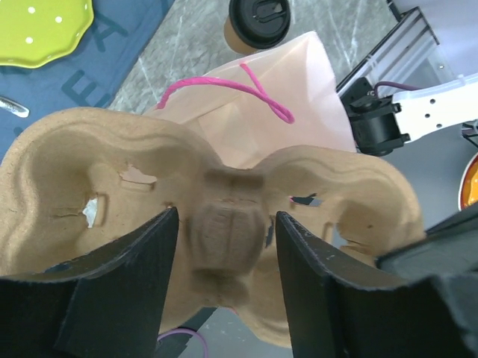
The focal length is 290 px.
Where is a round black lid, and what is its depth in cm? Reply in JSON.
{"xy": [259, 22], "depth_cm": 38.6}
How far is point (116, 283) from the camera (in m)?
0.076
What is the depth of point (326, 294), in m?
0.064
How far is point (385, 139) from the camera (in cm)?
43.0
